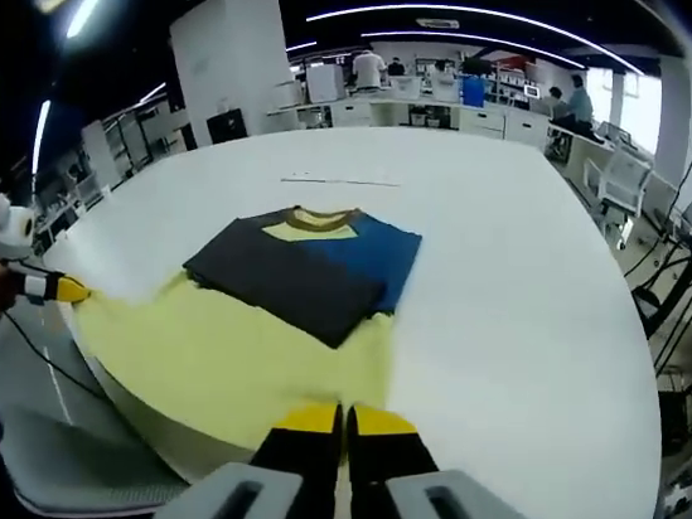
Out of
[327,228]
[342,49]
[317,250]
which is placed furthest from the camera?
[342,49]

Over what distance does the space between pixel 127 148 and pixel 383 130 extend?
596.4 cm

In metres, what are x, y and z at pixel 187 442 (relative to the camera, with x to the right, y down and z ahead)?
(-0.152, 0.172, 0.174)

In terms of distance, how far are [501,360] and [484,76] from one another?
6240 mm

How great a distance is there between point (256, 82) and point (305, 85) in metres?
0.768

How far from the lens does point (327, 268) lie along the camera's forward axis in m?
0.327

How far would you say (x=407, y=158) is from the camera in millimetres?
653

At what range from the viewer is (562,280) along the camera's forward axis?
266mm

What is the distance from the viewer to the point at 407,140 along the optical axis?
79.2 cm

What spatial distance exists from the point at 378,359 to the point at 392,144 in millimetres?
708

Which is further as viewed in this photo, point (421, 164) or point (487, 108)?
point (487, 108)

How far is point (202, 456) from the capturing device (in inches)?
6.50

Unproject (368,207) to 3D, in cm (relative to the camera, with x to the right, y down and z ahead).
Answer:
(4.0, -9.2, 45.9)

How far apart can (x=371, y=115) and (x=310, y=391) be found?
8.058 feet

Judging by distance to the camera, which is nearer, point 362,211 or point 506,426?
point 506,426

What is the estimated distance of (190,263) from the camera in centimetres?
36.5

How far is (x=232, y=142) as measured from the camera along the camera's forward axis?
119.3 cm

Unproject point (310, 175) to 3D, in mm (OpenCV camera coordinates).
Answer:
(-83, -201, 610)

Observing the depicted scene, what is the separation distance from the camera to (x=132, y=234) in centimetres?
54.3

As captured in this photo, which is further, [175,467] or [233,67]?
[233,67]

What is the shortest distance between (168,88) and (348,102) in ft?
9.099

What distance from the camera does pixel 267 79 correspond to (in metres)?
2.626

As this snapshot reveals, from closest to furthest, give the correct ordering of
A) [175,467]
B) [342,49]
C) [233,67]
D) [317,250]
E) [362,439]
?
[362,439]
[175,467]
[317,250]
[233,67]
[342,49]
